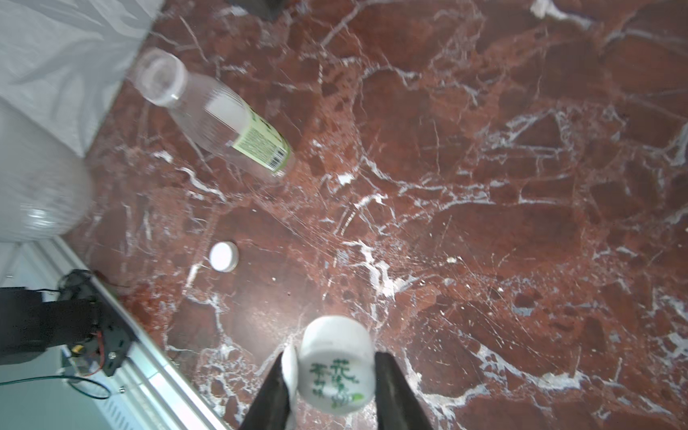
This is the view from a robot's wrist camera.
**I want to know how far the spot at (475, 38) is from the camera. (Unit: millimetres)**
336

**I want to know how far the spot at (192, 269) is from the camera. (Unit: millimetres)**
408

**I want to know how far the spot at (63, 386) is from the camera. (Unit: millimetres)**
446

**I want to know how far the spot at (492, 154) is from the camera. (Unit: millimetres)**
310

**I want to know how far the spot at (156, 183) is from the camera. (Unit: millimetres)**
461

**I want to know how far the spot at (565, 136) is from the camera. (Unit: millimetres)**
292

